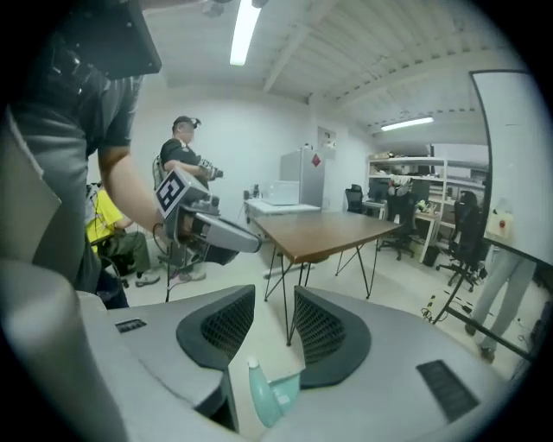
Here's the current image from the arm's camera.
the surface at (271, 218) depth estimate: 1.347 metres.
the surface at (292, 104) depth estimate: 3.118 metres.
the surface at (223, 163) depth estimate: 2.888 metres.
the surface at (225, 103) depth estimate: 2.545 metres.
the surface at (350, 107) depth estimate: 3.335 metres.
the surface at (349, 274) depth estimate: 2.086 metres.
